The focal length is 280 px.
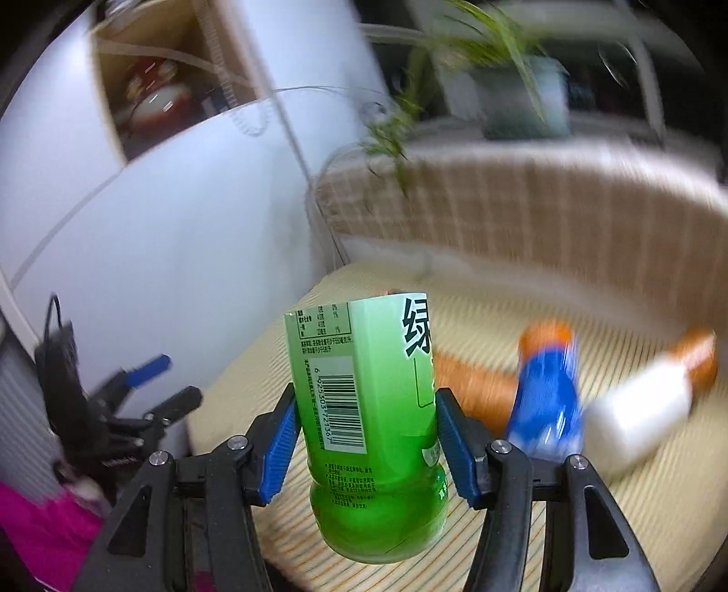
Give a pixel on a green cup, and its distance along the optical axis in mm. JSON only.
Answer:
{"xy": [371, 424], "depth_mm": 83}

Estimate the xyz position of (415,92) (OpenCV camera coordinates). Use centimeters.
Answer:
(6.1, -28.5, 27.8)

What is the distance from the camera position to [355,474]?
85 millimetres

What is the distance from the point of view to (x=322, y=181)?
0.487 meters

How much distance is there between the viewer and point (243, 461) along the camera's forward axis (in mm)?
66

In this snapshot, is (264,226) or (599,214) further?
(264,226)

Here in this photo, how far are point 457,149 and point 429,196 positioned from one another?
0.083 m

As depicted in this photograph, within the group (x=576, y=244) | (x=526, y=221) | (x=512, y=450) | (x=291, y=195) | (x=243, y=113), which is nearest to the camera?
(x=512, y=450)

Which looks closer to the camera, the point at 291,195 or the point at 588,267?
the point at 588,267

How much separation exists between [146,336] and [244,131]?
0.407m

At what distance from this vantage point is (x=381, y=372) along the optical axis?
0.277ft

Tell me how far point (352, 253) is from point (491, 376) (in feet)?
1.496

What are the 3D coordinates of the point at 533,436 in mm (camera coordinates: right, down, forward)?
(112, 84, 153)

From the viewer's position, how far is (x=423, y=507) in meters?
0.086

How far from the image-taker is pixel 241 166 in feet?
1.377

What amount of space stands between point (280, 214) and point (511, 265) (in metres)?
0.422

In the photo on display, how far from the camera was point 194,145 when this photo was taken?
343 mm

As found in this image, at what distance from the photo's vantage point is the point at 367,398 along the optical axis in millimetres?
83

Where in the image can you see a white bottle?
[637,405]
